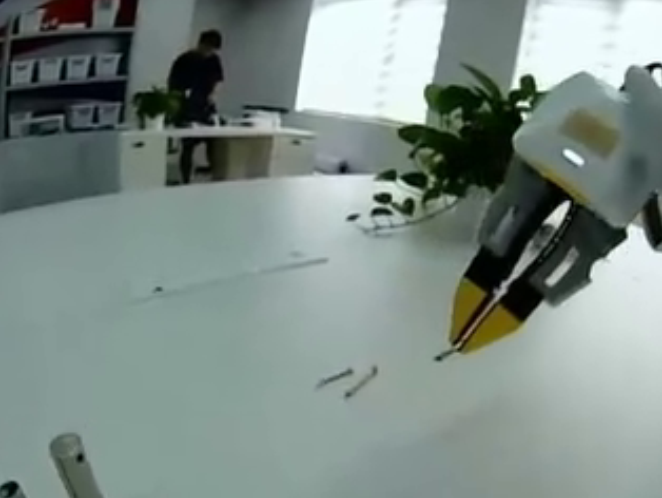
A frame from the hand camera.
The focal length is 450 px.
What's the distance from my viewpoint to the point at (391,34)? Measure in cm. Round it. Tell me briefly. 328 cm.
Which one is farther, camera-wise: the point at (544,205) or the point at (498,456)? Answer in a sentence. It would be the point at (498,456).
is the point at (469,26) nearer to camera compared to the point at (519,174) no
Let me know the depth of the point at (414,321). Measure in cm. Round it. Answer in a sentence. It's 49 cm away.
What distance separates the point at (332,315) from the camera? Measure in cm. Round it. Tell me briefly. Around 49 cm.
